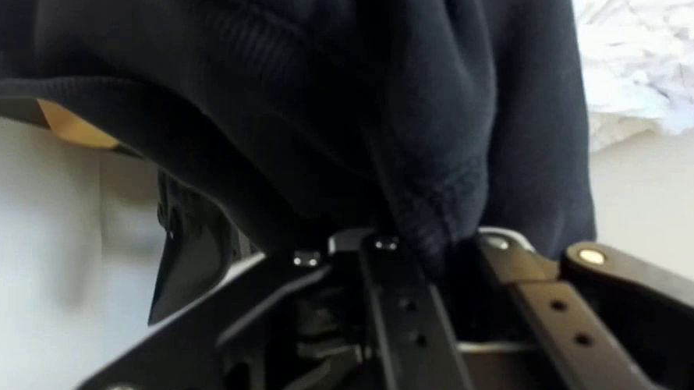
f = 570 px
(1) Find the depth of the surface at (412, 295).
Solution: 4.1 inches
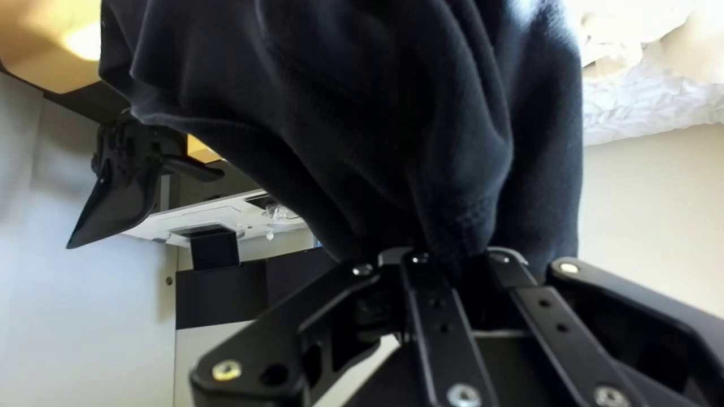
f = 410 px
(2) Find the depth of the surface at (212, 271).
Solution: 117.6 inches
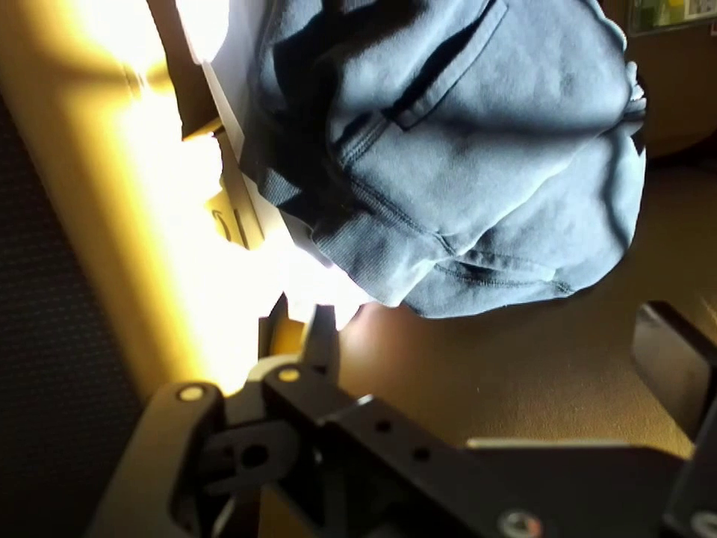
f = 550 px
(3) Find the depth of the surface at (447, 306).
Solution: 17.6 inches
